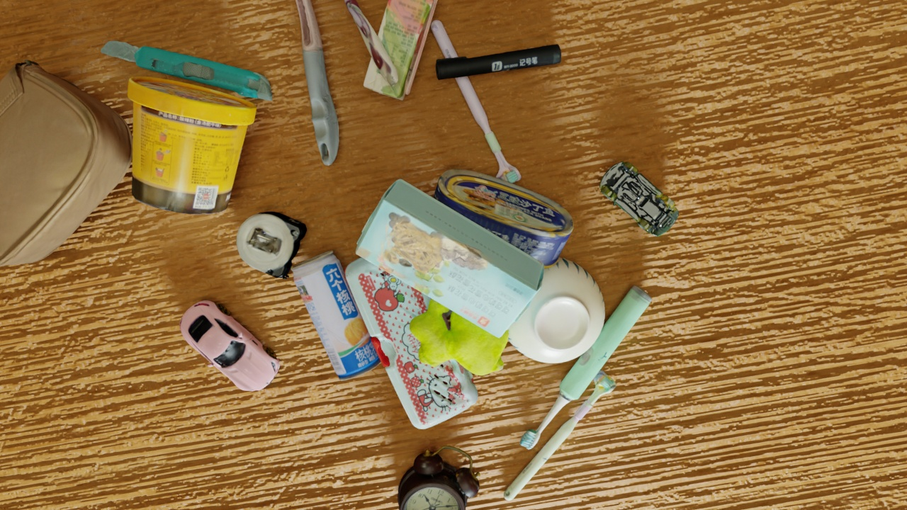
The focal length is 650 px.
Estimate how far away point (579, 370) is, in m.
0.72
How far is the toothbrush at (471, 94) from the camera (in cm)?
69.0
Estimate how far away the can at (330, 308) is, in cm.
71.0
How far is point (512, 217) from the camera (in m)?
0.65
